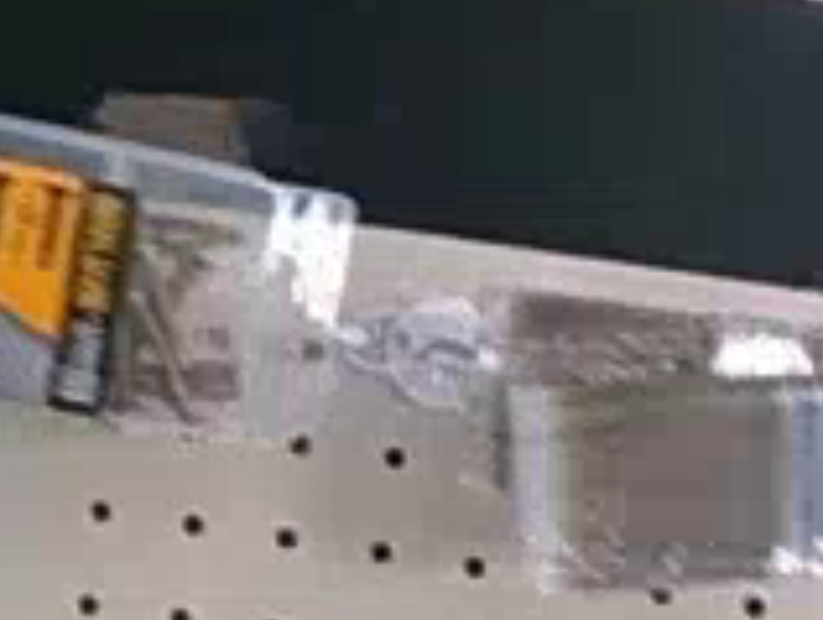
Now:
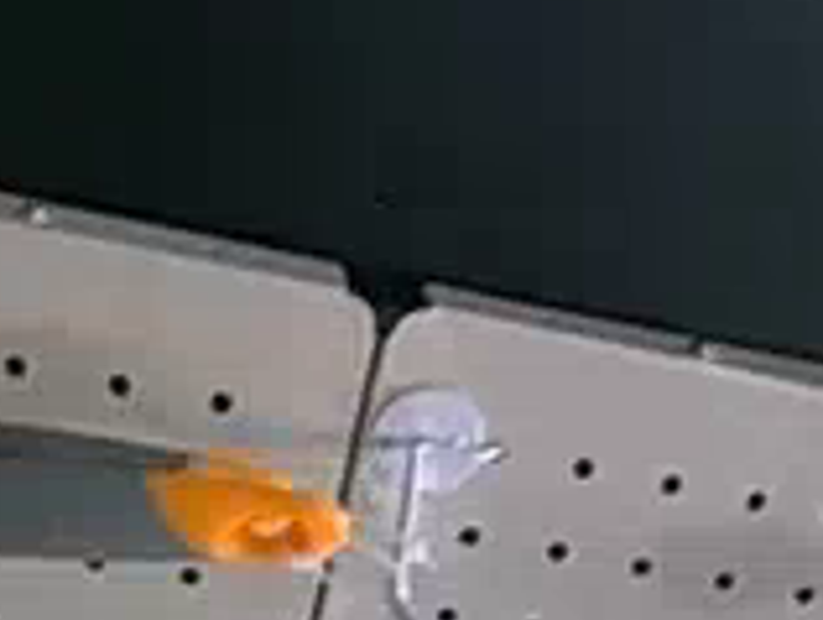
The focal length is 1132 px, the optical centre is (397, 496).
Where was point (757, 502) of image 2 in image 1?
out of view
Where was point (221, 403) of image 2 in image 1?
out of view
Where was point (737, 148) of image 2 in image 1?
out of view
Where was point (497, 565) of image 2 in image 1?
out of view
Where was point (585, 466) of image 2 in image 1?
out of view
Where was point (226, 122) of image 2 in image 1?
out of view
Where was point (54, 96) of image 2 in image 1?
out of view
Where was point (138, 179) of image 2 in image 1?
out of view
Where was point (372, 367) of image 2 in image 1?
out of view
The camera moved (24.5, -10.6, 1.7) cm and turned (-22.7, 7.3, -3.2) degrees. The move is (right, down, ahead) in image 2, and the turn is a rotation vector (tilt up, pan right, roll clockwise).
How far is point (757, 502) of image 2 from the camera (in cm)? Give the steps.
Match in image 1: out of view, so can't triangulate
Depth ≈ 35.8 cm
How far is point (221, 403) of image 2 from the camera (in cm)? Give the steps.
Match in image 1: out of view, so can't triangulate
Depth ≈ 33.2 cm
